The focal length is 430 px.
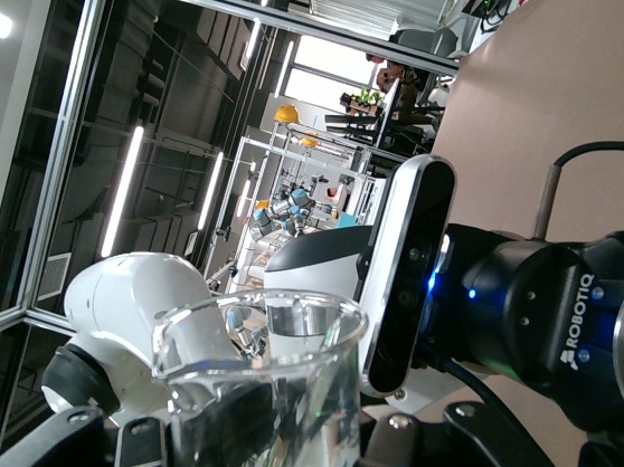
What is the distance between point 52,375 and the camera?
0.501 m

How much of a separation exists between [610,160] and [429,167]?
38.6 centimetres

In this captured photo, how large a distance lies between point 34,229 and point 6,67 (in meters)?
1.495

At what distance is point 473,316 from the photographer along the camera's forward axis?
0.580 feet

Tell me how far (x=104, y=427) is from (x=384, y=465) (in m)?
0.067

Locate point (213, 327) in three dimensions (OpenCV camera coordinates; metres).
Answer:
(-0.030, 0.028, 0.131)

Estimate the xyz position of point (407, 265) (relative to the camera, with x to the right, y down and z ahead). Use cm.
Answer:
(3.8, 1.2, 17.1)

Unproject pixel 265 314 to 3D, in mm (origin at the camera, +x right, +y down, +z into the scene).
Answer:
(-15, 26, 140)

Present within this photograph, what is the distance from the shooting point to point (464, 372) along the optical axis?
0.587ft

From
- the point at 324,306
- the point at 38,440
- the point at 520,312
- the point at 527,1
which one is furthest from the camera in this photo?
the point at 527,1

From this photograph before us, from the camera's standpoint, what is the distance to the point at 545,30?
0.718 m

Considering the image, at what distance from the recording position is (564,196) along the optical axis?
0.512m

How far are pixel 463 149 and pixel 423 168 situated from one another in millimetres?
904

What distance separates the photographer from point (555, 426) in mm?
410

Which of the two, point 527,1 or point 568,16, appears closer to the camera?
point 568,16

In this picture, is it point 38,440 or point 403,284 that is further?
point 403,284

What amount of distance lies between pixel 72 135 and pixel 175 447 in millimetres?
1521

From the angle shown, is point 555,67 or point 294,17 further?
point 294,17

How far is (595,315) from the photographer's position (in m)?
0.154

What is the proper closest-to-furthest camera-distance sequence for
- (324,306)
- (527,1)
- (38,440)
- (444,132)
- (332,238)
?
(38,440) < (324,306) < (332,238) < (527,1) < (444,132)

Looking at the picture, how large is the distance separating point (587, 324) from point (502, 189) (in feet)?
1.952

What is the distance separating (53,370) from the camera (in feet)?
1.651

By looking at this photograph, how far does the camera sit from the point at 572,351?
15.6 centimetres
